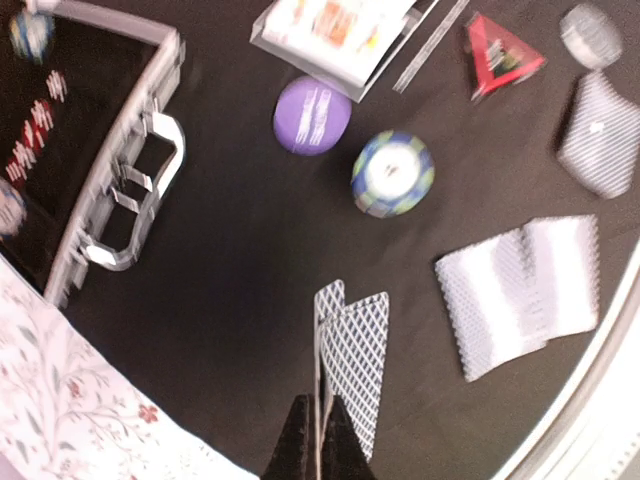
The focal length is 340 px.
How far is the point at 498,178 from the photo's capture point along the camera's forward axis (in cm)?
20.2

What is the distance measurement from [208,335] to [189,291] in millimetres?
31

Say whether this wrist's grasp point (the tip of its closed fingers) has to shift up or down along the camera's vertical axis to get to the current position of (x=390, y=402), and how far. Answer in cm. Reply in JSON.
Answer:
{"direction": "down", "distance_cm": 5.7}

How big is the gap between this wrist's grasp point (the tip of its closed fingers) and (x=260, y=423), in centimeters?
14.0

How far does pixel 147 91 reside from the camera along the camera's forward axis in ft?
0.61

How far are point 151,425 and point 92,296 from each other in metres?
0.11

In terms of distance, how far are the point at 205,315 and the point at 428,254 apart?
0.481 feet

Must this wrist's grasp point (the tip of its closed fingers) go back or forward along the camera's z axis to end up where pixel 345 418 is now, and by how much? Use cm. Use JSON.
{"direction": "back", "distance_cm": 1.8}

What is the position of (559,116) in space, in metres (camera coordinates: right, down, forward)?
(0.181, -0.089, 0.200)

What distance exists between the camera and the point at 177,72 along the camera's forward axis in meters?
0.21

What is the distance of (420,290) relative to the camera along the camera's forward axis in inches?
7.99

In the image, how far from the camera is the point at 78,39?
0.19 meters

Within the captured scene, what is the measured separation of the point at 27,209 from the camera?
20.2 centimetres

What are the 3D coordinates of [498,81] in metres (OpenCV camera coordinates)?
(0.125, -0.107, 0.196)

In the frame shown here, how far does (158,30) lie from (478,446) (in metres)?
0.37

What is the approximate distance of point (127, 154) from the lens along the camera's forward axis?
0.20m

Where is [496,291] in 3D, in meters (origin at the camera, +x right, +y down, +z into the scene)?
(0.116, 0.036, 0.198)

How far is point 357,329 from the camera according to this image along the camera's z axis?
103 millimetres

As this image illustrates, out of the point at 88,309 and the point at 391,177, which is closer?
the point at 391,177

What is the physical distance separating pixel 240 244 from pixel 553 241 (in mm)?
211

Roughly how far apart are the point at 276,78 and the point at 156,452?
29.1 cm

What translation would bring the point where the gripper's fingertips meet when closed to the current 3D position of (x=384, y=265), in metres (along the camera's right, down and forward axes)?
(0.040, -0.034, 0.110)

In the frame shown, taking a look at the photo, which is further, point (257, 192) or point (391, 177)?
point (257, 192)

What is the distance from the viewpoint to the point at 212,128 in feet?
0.69
